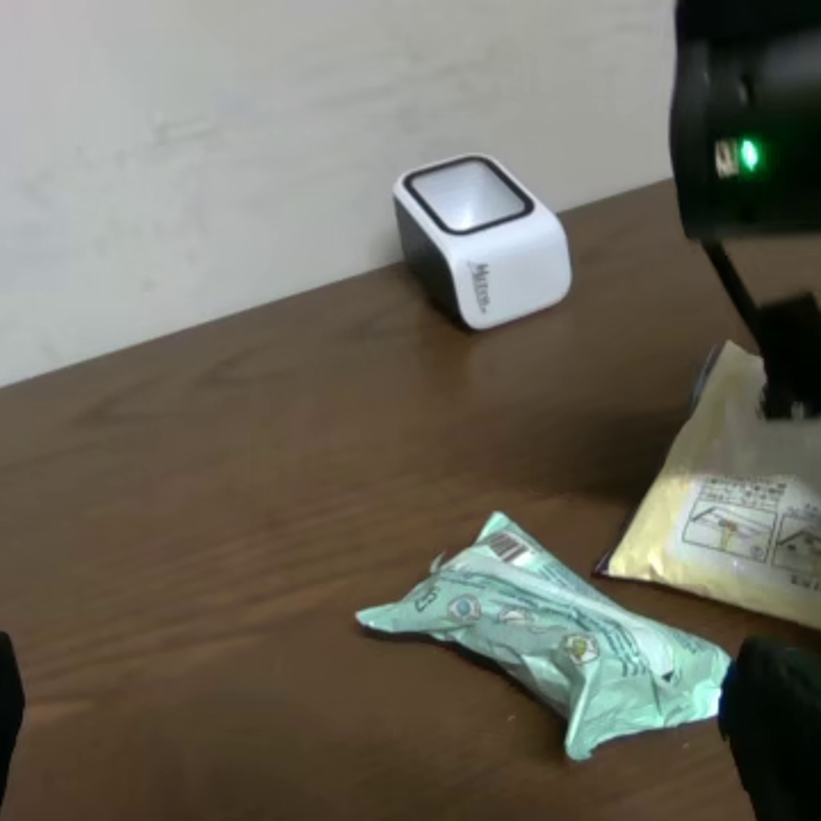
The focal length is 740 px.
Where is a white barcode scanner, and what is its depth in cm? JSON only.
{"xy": [484, 242], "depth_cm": 47.7}
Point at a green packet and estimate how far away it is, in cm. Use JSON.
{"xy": [626, 673], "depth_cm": 24.2}
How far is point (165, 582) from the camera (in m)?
0.351
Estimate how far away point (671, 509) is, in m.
0.311
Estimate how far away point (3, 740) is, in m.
0.099
